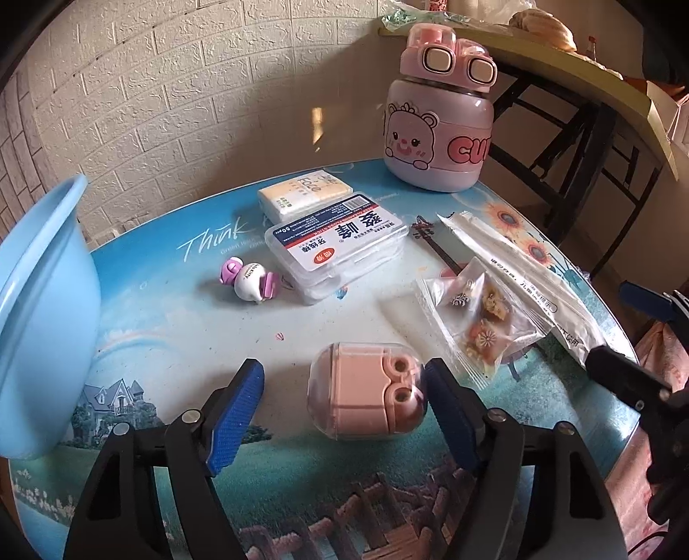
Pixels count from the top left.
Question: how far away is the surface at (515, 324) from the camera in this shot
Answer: 13.2 cm.

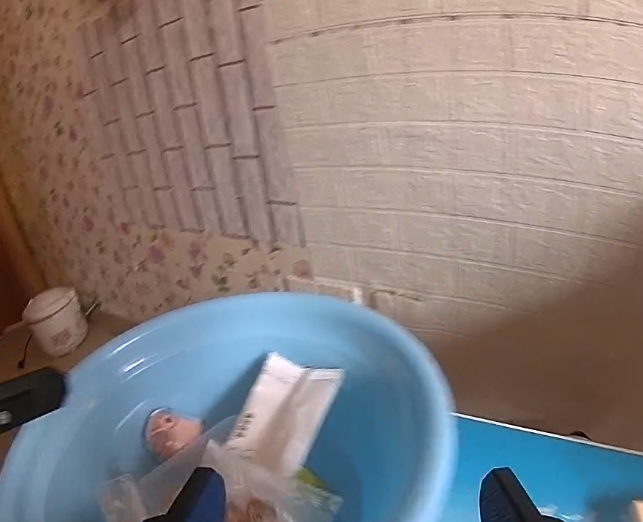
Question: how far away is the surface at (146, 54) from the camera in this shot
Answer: 86.2 cm.

